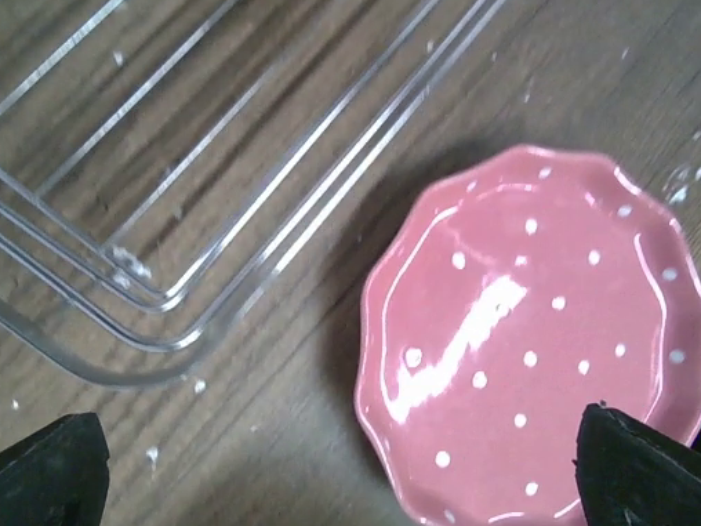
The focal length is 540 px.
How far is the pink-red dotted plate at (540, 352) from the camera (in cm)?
26.3
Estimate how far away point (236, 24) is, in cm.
24.1
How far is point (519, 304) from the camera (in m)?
0.263
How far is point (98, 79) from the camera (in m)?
0.224
